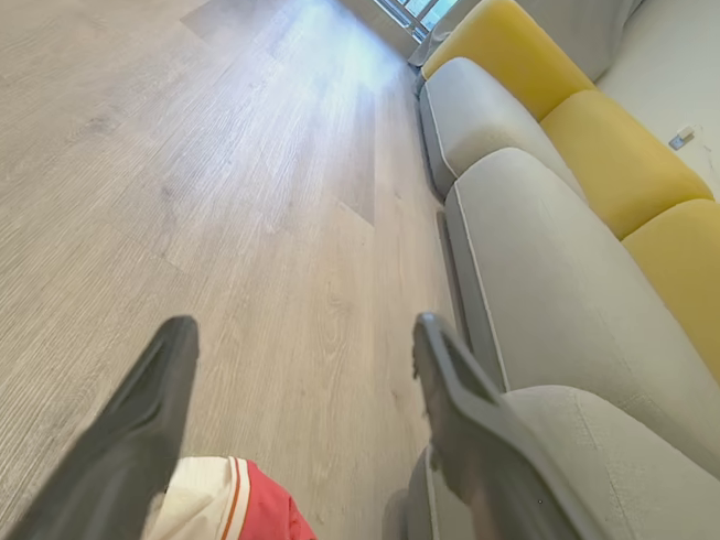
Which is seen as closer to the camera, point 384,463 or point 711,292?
point 384,463

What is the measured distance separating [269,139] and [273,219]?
33.5 cm

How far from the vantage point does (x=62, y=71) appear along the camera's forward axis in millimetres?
951

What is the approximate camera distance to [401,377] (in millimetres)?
1081

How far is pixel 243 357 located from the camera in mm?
811

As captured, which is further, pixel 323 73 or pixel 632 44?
pixel 632 44

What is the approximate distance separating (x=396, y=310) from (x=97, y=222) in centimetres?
68.7

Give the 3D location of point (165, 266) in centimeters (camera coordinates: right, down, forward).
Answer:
(-30.4, -0.7, 82.0)

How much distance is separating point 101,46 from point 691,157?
2356mm

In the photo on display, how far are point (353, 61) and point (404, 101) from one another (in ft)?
1.064

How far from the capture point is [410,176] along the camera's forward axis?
198.8cm

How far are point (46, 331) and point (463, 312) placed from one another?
1090mm

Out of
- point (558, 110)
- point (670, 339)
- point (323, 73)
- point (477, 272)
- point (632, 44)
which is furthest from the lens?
point (632, 44)

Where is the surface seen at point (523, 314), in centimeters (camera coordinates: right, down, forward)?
(35.0, 9.6, 119.9)

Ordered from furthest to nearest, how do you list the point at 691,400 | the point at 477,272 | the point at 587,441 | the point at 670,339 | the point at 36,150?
the point at 477,272 > the point at 670,339 > the point at 691,400 > the point at 36,150 > the point at 587,441

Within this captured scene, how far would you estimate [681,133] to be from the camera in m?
2.514

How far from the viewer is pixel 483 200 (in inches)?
65.11

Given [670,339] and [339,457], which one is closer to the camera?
[339,457]

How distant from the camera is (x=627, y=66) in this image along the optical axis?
3218 mm

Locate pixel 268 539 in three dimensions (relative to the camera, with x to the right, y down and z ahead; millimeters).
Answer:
(-78, 228, 451)

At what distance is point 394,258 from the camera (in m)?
1.417

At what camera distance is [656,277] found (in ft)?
5.748

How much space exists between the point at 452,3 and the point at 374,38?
0.759 m
